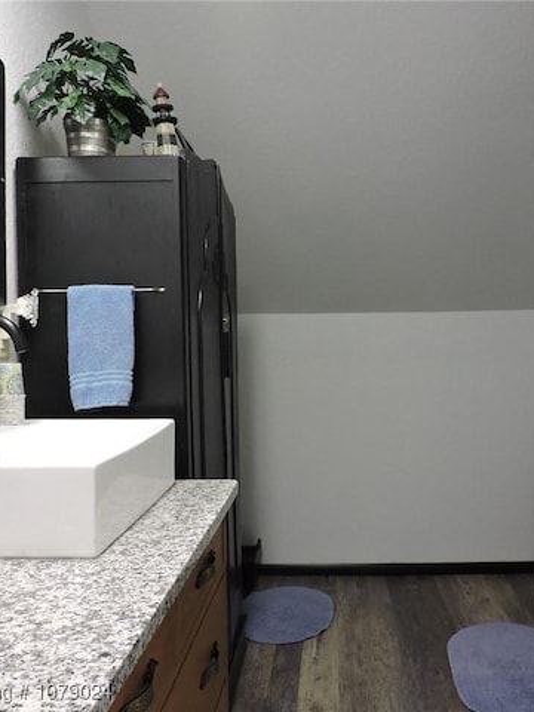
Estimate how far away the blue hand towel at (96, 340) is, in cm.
135.5
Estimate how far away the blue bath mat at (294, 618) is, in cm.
238.9
